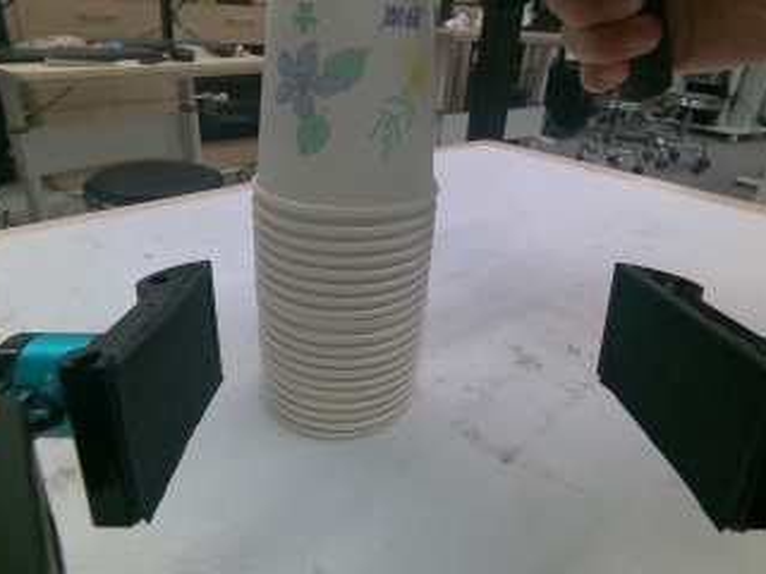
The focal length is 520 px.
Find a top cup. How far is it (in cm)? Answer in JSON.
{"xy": [348, 77], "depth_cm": 15.9}
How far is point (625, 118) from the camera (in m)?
3.55
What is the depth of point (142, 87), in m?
1.98
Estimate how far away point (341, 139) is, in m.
0.17
